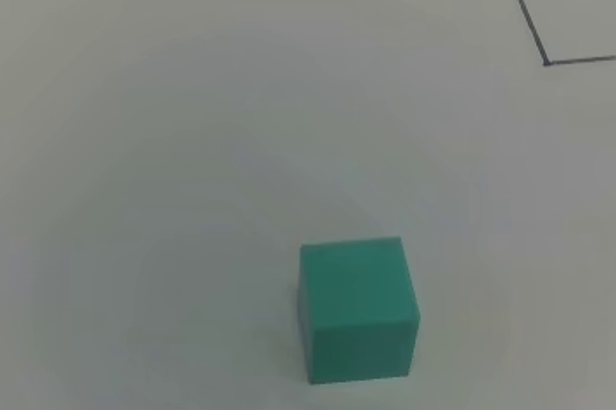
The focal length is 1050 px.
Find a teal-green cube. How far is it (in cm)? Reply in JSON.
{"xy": [357, 308], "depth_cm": 39.4}
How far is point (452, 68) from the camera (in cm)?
52.9
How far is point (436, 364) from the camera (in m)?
0.428
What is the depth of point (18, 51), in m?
0.543
